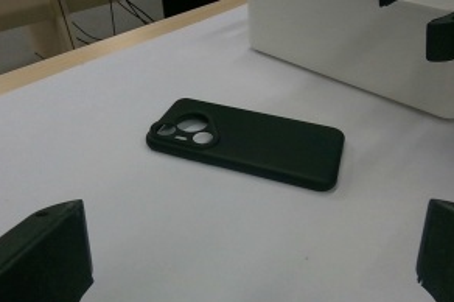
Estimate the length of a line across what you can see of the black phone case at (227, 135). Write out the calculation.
Real size ≈ 16.1 cm
Opposite edges: (160, 120), (340, 162)
Size in pixels = √((340 - 160)² + (162 - 120)²) = 185 px
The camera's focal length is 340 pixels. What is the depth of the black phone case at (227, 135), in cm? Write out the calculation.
Distance from the camera = focal length × real size / size in pixels = 340 × 16.1 / 185 = 29.6 cm
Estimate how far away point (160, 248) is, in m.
0.224
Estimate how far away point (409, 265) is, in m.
0.217
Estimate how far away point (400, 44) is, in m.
0.310
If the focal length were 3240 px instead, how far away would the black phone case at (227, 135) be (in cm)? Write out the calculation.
Distance from the camera = focal length × real size / size in pixels = 3240 × 16.1 / 185 = 282.0 cm
